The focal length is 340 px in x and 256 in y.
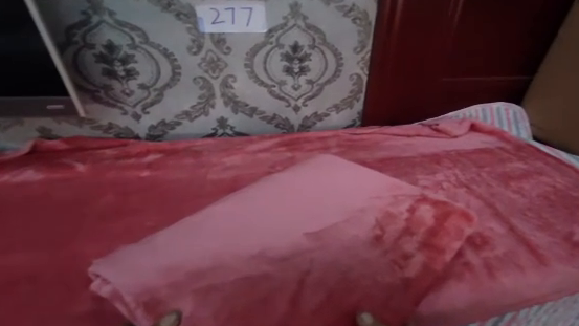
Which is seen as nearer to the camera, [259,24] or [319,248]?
[319,248]

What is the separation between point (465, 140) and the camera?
30.46 inches

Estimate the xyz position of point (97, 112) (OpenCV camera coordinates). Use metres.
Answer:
(-0.404, -0.146, 0.773)

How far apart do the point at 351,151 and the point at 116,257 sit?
0.494 m

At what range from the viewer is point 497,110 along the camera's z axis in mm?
898

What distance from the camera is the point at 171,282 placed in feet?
1.152

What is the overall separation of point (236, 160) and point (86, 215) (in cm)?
26.8

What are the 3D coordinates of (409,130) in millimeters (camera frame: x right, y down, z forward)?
(303, -109, 804)

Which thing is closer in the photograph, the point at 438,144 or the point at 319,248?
the point at 319,248

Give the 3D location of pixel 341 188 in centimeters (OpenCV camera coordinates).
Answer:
(8.2, 5.0, 51.0)

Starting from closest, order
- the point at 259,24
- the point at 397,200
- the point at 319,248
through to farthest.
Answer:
the point at 319,248
the point at 397,200
the point at 259,24

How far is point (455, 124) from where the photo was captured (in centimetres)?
82.0

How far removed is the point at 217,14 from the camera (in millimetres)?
647

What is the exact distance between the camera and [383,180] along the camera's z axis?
1.734 feet

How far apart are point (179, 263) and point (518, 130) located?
94.4 centimetres

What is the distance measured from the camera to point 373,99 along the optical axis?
842mm

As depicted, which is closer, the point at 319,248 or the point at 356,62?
the point at 319,248

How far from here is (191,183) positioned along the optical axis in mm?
641

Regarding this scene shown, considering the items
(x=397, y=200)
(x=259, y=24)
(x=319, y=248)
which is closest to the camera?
(x=319, y=248)

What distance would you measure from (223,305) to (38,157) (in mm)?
645

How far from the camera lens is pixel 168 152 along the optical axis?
0.753m

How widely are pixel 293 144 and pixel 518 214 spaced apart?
0.471m

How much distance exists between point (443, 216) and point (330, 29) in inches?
21.53
